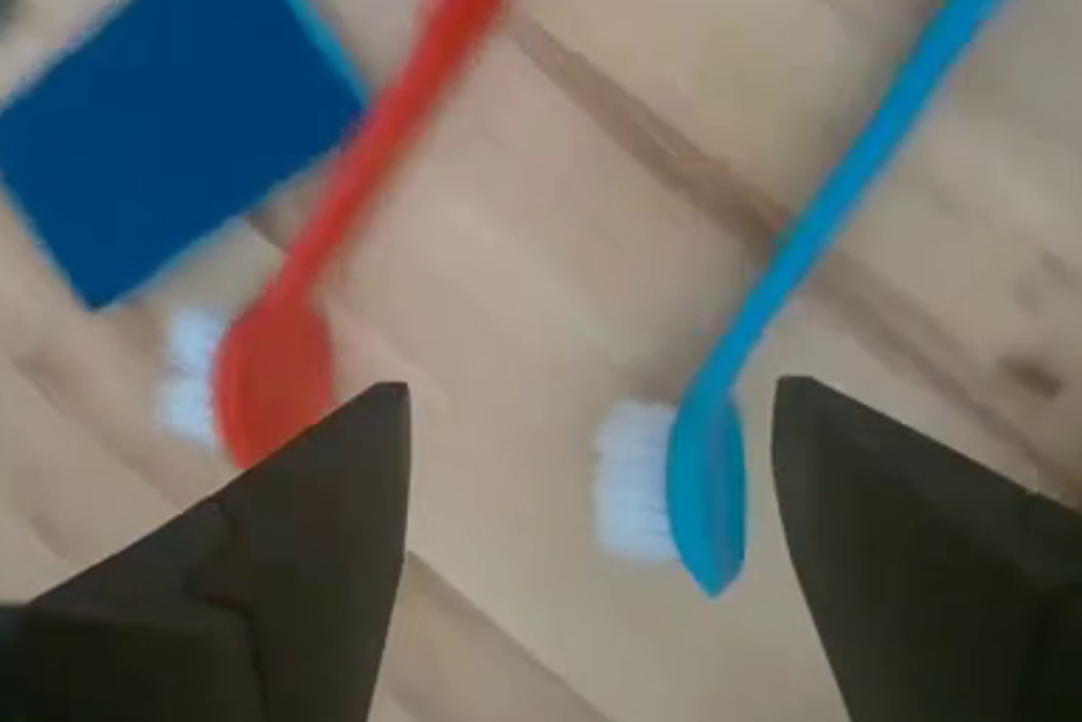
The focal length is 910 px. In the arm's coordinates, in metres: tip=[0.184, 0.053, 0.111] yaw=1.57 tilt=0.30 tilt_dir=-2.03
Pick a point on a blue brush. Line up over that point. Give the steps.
Blue brush: pixel (889, 130)
Where the gripper would land: (689, 226)
Offset right in the picture ~ 0.043 m
Offset up in the picture ~ 0.026 m
Picture right, in the arm's axes = (cos(yaw), sin(yaw)) = (cos(1.57), sin(1.57)) = (0.001, 1.000)
Picture up, in the arm's axes = (-sin(yaw), cos(yaw)) = (-1.000, 0.001)
Move = offset right * picture right + offset up * picture up = 0.043 * (0.001, 1.000) + 0.026 * (-1.000, 0.001) = (-0.026, 0.043) m
Goal = tip + move = (0.184, 0.053) + (-0.026, 0.043) = (0.158, 0.096) m
Distance to move = sqrt((-0.026)**2 + 0.043**2) = 0.050 m
Lined up already (within 0.02 m)? 0.050 >= 0.02, so no
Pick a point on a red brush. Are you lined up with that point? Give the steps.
Red brush: pixel (408, 105)
Where the gripper would land: (689, 226)
Offset right in the picture ~ -0.070 m
Offset up in the picture ~ 0.029 m
Picture right, in the arm's axes = (cos(yaw), sin(yaw)) = (cos(1.57), sin(1.57)) = (0.001, 1.000)
Picture up, in the arm's axes = (-sin(yaw), cos(yaw)) = (-1.000, 0.001)
Move = offset right * picture right + offset up * picture up = -0.070 * (0.001, 1.000) + 0.029 * (-1.000, 0.001) = (-0.029, -0.070) m
Goal = tip + move = (0.184, 0.053) + (-0.029, -0.070) = (0.155, -0.017) m
Distance to move = sqrt((-0.029)**2 + (-0.070)**2) = 0.076 m
Lined up (within 0.02 m)? 0.076 >= 0.02, so no
